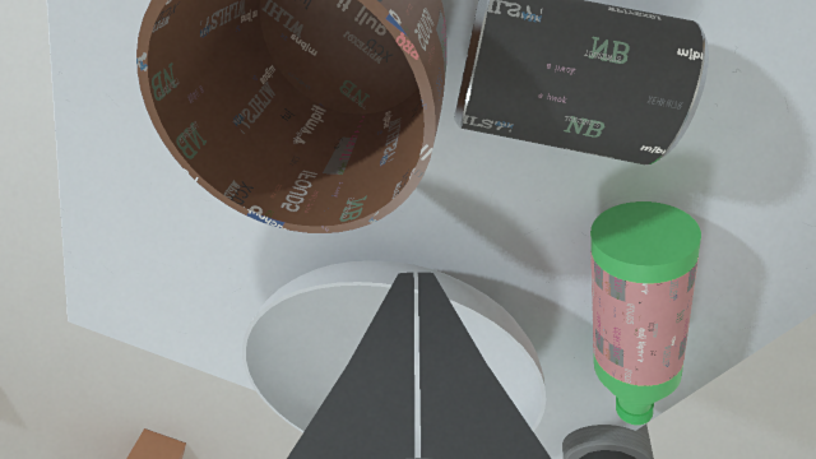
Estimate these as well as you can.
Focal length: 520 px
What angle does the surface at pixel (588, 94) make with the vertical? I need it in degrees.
78°
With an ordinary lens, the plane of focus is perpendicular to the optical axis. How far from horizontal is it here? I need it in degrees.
40°
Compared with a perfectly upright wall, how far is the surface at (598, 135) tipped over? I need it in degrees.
70°
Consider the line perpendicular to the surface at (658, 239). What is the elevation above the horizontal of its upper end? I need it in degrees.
0°
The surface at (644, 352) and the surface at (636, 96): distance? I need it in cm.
19.7cm
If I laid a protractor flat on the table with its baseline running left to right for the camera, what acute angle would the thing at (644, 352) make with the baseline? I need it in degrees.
77°
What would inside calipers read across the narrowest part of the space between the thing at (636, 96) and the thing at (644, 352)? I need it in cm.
6.1cm
